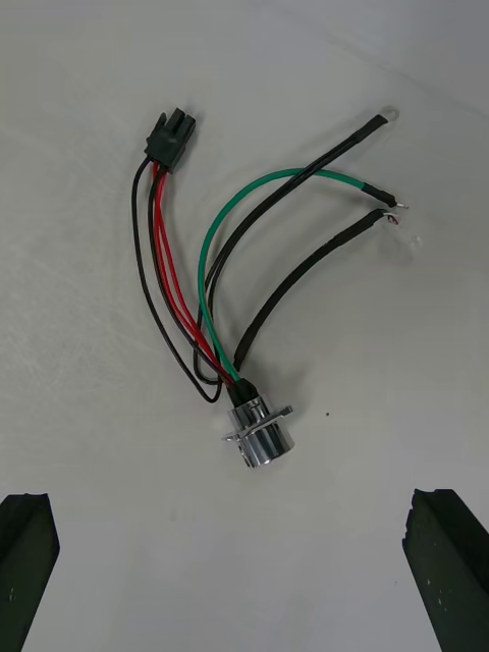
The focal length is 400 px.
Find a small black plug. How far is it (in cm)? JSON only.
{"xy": [169, 133], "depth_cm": 17.0}
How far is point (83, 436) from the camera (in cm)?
20.7
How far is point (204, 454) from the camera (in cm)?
21.2
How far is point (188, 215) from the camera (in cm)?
18.6
